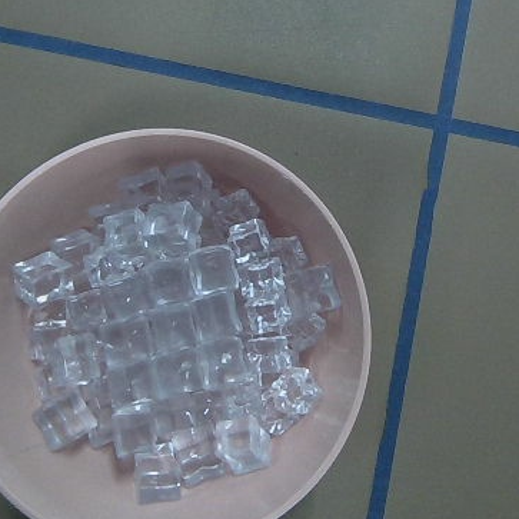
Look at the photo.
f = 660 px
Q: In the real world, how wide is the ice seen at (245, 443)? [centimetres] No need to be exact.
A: Roughly 3 cm
